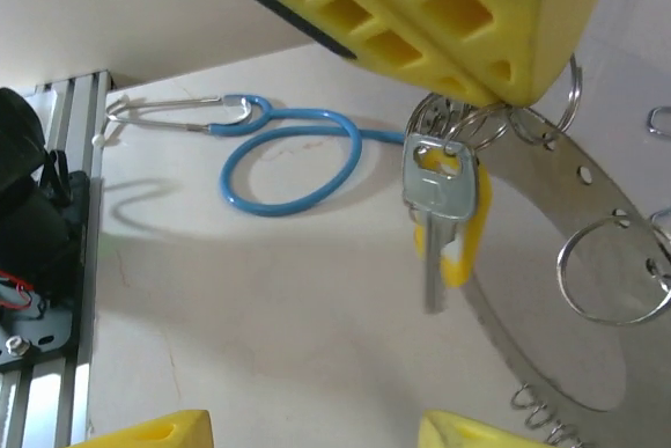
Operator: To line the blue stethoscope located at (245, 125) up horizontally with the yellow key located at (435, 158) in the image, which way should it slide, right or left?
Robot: right
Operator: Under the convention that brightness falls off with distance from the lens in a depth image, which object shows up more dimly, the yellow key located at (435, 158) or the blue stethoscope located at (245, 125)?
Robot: the blue stethoscope
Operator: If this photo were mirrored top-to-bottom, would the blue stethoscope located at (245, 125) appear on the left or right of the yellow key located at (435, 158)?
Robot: left
